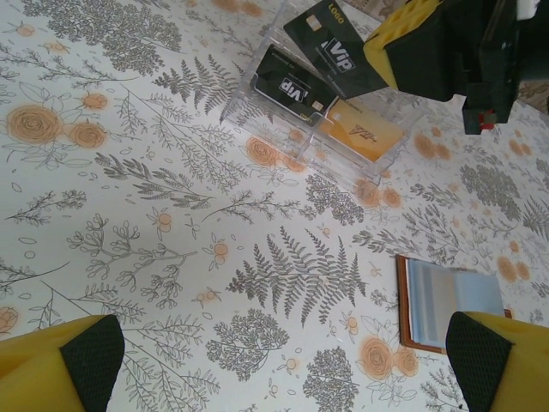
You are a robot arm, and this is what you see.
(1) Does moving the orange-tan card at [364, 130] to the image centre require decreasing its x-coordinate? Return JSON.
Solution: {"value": "yes"}
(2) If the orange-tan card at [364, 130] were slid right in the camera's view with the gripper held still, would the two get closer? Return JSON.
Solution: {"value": "no"}
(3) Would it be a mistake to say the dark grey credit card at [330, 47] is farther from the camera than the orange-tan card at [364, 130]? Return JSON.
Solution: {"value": "yes"}
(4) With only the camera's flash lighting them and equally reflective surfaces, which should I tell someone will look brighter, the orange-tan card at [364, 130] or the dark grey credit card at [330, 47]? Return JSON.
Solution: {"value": "the dark grey credit card"}
